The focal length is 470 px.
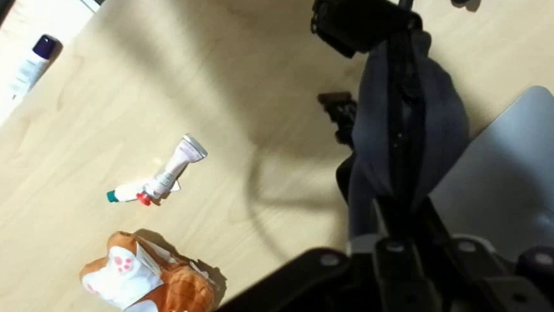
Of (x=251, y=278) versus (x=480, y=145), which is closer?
(x=480, y=145)

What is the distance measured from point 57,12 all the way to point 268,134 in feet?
0.833

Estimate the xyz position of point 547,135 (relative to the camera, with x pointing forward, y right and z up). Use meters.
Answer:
(0.488, 0.296, 0.023)

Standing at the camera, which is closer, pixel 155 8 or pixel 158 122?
pixel 155 8

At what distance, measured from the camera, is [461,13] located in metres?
0.458

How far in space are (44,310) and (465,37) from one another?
1.765 feet

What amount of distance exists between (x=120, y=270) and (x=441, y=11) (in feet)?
1.308

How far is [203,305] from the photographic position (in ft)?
1.580

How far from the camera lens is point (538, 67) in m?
0.474

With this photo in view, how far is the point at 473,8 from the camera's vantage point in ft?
1.500

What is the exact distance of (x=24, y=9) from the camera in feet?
1.706

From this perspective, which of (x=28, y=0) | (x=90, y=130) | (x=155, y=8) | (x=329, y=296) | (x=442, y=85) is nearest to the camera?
(x=329, y=296)

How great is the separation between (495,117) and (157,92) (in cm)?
35.1

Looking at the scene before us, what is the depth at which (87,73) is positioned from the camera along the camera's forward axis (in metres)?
0.465

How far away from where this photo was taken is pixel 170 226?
1.686 feet

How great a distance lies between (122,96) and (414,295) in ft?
1.395

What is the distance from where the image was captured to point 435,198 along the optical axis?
1.658 ft

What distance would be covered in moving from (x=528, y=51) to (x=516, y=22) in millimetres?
33

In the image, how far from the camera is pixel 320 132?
0.490 meters

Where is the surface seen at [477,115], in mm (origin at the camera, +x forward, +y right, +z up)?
(488, 216, 43)

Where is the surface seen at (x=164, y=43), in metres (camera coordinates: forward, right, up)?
(0.460, -0.104, 0.105)

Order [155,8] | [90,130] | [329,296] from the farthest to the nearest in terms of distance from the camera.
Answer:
[90,130], [155,8], [329,296]

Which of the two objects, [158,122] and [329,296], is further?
[158,122]
